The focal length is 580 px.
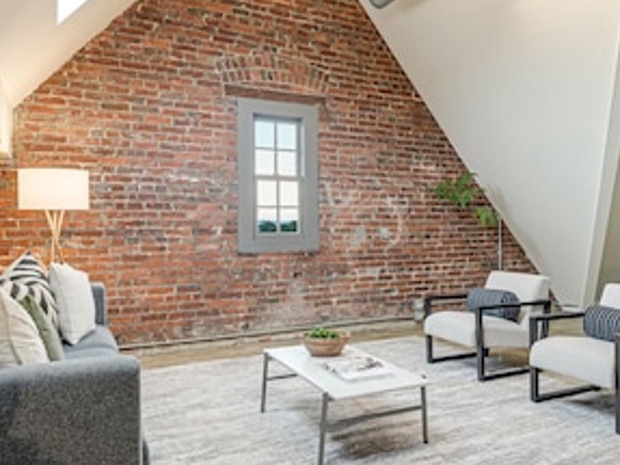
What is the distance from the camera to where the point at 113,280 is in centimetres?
547

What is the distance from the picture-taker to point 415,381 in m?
2.85

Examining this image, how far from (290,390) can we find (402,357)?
1.23 m

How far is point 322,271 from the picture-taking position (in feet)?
20.3

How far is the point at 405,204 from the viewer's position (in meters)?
6.54

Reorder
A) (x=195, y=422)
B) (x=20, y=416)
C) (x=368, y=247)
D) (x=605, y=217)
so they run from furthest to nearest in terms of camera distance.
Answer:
(x=368, y=247), (x=605, y=217), (x=195, y=422), (x=20, y=416)

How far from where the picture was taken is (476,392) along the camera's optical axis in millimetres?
3732

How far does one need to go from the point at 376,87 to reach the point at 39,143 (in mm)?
3292

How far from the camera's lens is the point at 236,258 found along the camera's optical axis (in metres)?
5.88

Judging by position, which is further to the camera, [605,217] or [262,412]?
[605,217]

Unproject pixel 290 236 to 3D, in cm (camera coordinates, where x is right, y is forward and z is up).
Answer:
(-14, 605, -4)

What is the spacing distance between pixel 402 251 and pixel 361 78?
1.98m

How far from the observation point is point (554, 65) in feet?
15.2

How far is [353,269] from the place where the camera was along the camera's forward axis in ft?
20.7

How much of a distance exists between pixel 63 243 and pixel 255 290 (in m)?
1.70

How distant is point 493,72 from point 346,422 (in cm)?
385

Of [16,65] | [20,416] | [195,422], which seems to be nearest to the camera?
[20,416]

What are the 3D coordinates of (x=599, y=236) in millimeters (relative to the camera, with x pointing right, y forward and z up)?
(2895, 5373, -44)

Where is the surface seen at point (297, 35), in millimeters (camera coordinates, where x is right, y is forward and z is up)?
(-78, 6117, 2033)

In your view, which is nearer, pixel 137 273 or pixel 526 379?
pixel 526 379

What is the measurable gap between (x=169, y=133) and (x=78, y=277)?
214cm

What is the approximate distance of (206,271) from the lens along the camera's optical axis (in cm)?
576

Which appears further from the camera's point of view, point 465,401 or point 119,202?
point 119,202
